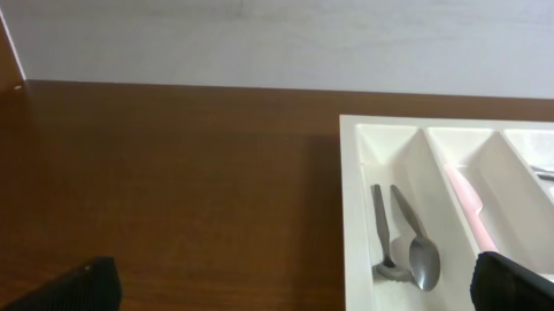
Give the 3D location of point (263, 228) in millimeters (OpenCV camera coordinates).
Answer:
(-12, 68, 352)

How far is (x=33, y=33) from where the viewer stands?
24.96 inches

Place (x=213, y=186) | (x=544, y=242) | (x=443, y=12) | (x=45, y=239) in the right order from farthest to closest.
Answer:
(x=443, y=12), (x=213, y=186), (x=45, y=239), (x=544, y=242)

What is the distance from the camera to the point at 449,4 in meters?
0.517

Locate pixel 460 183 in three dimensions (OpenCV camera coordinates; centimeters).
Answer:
(19.8, 3.0, 39.2)

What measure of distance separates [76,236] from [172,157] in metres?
0.140

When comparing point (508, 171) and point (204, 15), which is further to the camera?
point (204, 15)

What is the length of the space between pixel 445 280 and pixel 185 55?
50.6 cm

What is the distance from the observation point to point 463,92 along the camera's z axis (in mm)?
583

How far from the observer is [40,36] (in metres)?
0.635

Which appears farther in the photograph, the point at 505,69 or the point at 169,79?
the point at 169,79

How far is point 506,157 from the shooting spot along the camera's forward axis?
36.7 cm

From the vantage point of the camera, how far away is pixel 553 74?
547mm

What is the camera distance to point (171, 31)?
0.598 metres

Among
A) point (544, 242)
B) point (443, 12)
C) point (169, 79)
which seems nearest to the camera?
point (544, 242)

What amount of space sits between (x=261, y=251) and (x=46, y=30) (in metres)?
0.555

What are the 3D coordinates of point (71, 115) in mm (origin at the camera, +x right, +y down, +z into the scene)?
(-300, -59, 561)

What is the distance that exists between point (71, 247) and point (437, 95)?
538 mm

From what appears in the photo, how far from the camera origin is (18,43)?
647 mm

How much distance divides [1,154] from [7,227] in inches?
6.18

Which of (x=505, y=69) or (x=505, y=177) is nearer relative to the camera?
(x=505, y=177)

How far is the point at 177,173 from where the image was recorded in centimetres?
43.0

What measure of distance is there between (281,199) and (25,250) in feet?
0.759
